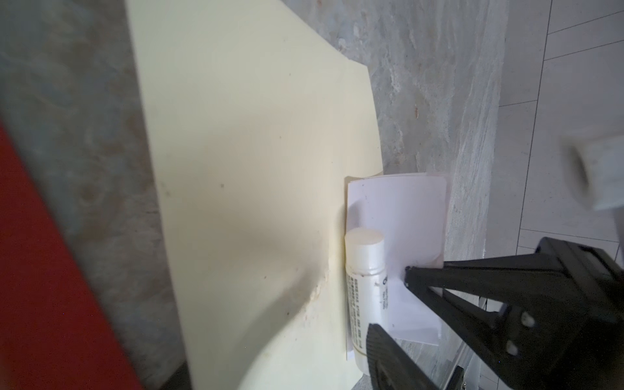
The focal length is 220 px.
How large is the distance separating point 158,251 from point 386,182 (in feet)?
0.420

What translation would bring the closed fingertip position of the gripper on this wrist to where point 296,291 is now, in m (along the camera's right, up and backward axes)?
(-0.002, 0.009, -0.024)

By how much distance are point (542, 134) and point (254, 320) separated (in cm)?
59.9

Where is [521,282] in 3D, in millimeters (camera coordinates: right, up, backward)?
(121, -38, -119)

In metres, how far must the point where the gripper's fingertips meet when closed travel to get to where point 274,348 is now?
0.028

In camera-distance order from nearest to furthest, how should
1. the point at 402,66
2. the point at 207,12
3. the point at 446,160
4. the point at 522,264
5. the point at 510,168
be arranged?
the point at 207,12, the point at 522,264, the point at 402,66, the point at 446,160, the point at 510,168

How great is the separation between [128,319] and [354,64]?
15.8 cm

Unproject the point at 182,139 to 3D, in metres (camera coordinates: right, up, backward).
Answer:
(-0.041, 0.022, -0.075)

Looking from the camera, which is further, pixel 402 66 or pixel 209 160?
pixel 402 66

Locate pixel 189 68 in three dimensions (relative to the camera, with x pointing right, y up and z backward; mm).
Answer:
(-38, 44, -74)

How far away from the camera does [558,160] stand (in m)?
0.407

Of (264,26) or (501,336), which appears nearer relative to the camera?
(264,26)

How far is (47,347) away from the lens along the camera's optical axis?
0.061 metres

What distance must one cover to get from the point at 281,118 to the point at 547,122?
571 millimetres

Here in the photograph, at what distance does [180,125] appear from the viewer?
0.074 meters

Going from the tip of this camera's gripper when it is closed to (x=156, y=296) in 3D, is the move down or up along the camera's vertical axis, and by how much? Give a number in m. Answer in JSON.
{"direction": "up", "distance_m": 0.021}

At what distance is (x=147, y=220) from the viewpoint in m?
0.074

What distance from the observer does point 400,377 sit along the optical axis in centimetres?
6.6

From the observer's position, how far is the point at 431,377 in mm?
314

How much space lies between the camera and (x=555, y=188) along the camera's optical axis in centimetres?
41.8

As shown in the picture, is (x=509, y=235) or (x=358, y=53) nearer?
(x=358, y=53)

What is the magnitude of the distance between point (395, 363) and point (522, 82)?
1.928 feet

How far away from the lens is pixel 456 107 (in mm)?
256

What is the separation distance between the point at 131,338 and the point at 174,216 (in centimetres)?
4.1

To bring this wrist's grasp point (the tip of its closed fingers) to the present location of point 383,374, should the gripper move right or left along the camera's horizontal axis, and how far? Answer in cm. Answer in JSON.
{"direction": "right", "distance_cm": 3.0}

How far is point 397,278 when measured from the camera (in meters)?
0.162

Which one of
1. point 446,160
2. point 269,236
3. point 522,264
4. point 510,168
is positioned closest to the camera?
point 269,236
